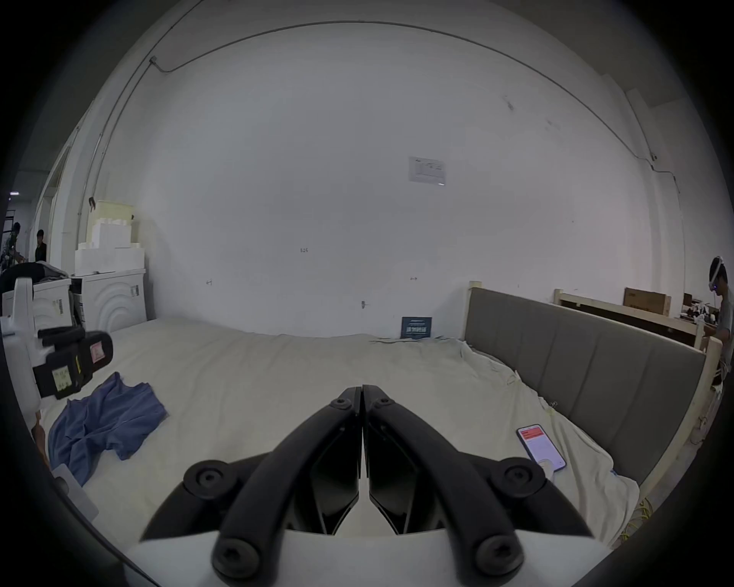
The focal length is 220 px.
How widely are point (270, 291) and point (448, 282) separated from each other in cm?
101.0

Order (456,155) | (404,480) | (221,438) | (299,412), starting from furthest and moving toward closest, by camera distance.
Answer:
(456,155)
(299,412)
(221,438)
(404,480)

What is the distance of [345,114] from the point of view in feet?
3.361

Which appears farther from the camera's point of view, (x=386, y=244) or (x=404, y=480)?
(x=386, y=244)

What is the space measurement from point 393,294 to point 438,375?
559mm

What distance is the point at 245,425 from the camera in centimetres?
40.8

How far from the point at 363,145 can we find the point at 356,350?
3.653 ft

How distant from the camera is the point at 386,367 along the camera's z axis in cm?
79.1

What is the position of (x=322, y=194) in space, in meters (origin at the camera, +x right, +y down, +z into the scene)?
(-0.247, -0.547, 1.100)

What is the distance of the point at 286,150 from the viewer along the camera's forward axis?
1050mm

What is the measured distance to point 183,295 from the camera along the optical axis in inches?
44.78

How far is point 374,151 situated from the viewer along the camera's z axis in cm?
107.1

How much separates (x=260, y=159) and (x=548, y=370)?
1.684m

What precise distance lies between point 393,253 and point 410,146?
66.1 centimetres

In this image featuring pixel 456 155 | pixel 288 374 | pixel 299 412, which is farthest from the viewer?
pixel 456 155

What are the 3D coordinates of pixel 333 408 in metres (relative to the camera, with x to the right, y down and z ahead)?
(-0.014, 0.048, 0.082)

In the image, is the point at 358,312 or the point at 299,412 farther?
the point at 358,312

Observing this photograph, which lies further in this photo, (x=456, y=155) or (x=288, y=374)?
(x=456, y=155)

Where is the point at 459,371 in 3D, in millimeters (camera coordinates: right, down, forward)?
(341, 286, 726)

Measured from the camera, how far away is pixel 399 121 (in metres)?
1.041

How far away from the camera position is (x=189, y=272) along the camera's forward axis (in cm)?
112.2

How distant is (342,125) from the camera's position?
1.038 metres

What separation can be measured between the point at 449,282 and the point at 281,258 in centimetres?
95.2
